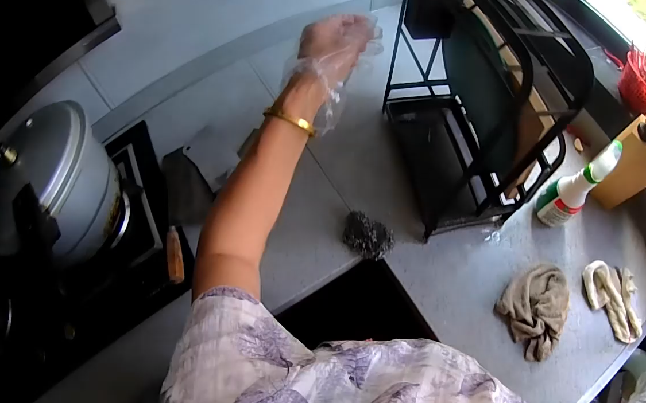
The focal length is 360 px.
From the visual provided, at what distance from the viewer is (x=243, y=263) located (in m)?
0.35

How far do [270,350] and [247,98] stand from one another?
669 millimetres

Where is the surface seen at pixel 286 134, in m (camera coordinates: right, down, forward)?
(-0.037, -0.067, 0.346)

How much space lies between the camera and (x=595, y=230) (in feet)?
1.92

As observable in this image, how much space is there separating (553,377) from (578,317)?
128mm

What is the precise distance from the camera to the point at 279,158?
1.154ft

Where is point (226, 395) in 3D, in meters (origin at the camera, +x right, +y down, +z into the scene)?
(-0.058, 0.105, 0.172)

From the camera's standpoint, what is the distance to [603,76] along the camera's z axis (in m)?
0.58

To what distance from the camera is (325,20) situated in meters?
0.35

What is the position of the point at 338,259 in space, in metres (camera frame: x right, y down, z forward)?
(0.025, 0.097, 0.584)

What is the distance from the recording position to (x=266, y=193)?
355 millimetres

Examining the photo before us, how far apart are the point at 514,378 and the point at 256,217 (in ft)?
1.61

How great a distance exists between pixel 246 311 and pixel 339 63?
245mm

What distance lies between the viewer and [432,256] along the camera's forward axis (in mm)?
580

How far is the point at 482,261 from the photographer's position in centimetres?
57.1

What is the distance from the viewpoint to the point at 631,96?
523 millimetres

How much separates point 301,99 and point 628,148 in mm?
551

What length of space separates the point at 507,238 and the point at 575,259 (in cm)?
16.1
